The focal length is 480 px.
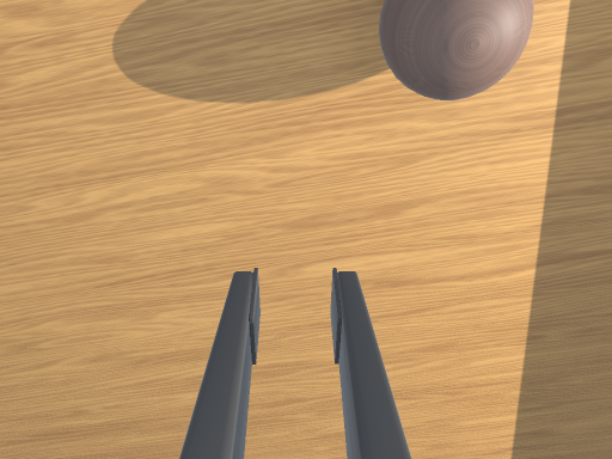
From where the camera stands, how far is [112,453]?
1.584 ft

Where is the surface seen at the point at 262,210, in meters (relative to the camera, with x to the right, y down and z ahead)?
(-0.029, -0.012, 0.318)

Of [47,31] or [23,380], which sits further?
[23,380]

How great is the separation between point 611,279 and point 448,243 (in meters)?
0.13

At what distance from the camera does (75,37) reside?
0.25 metres

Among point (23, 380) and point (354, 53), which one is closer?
point (354, 53)

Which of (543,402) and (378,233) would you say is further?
(543,402)

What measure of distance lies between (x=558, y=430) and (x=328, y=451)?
228mm

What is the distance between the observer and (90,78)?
265 mm

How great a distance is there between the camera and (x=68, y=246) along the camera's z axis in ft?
1.09

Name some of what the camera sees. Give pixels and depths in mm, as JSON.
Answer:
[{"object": "ball", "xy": [453, 43], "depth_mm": 194}]

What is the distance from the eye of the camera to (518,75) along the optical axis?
10.58 inches

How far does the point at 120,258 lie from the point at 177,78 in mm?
140

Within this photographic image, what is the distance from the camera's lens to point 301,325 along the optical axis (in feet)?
1.25

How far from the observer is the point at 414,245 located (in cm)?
33.7

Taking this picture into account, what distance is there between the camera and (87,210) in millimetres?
315

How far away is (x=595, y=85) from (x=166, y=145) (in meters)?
0.25

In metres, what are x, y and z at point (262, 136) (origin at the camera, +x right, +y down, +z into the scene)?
(-0.026, -0.055, 0.287)
